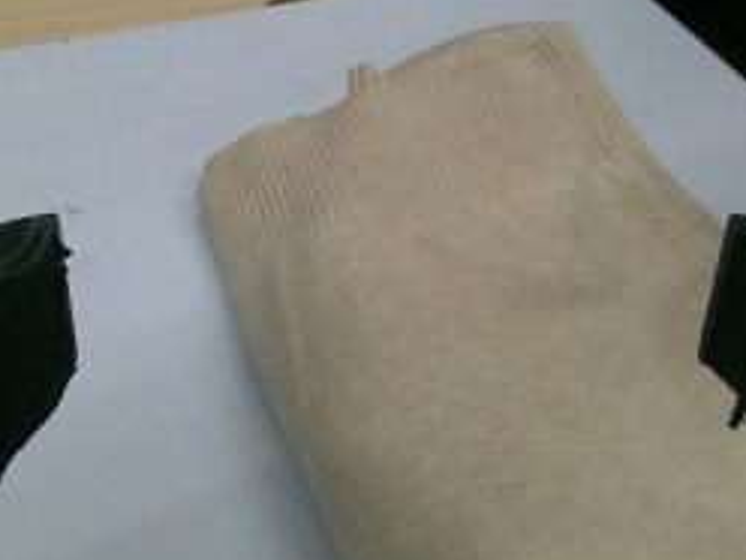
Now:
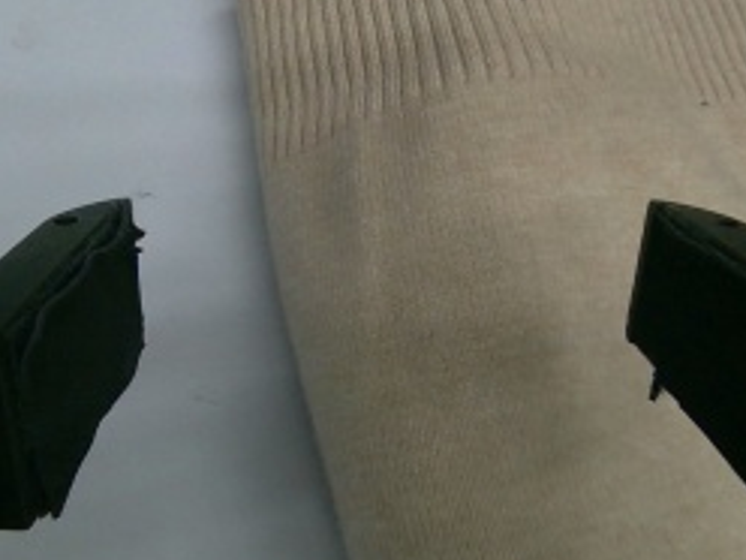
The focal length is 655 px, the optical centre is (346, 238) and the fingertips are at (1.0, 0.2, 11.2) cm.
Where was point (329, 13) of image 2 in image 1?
[253, 204]
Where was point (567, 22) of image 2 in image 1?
[383, 177]
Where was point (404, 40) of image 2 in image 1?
[294, 210]
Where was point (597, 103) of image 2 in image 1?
[405, 218]
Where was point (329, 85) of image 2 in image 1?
[260, 246]
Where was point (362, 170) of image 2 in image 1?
[281, 287]
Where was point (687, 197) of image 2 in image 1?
[474, 256]
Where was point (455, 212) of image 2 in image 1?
[331, 296]
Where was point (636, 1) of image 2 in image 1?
[432, 151]
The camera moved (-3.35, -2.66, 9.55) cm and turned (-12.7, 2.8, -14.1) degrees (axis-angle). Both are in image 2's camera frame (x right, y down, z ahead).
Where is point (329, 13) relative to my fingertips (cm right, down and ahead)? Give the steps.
Same point in image 1: (253, 204)
Lens distortion: small
Corrected for the turn = (253, 204) rotated by (12.7, -2.8, 14.1) degrees = (246, 28)
Shift in x = 246 - 329 = -83 px
Pixels from centre = 246 - 346 = -100 px
Depth = (focal length * move right - pixels from centre * move ahead) / shift = (655 * (-3.35) - (-100) * 9.55) / (-83) = (-2194.25 - (-955)) / (-83) = -1239.25 / (-83) = 14.9 cm
Right of the camera = (x - centre x) * depth / focal length = (329 - 346) * 14.9 / 655 = -0.4 cm
Down from the camera = (y - centre y) * depth / focal length = (13 - 238) * 14.9 / 655 = -5.1 cm
Offset = (right, down, depth) - fingertips = (-0.4, -5.1, 14.9) - (1.0, 0.2, 11.2) = (-1.4, -5.3, 3.7) cm
Between the fingers? no
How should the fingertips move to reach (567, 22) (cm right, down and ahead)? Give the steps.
Same point in image 1: (383, 177)
Lens distortion: small
Corrected for the turn = (383, 177) rotated by (12.7, -2.8, 14.1) degrees = (385, 34)
Shift in x = 385 - 567 = -182 px
Pixels from centre = 385 - 346 = 39 px
Depth = (focal length * move right - pixels from centre * move ahead) / shift = (655 * (-3.35) - 39 * 9.55) / (-182) = (-2194.25 - 372.45) / (-182) = -2566.7 / (-182) = 14.1 cm
Right of the camera = (x - centre x) * depth / focal length = (567 - 346) * 14.1 / 655 = 4.8 cm
Down from the camera = (y - centre y) * depth / focal length = (22 - 238) * 14.1 / 655 = -4.6 cm
Offset = (right, down, depth) - fingertips = (4.8, -4.6, 14.1) - (1.0, 0.2, 11.2) = (3.8, -4.8, 2.9) cm
Between the fingers? no
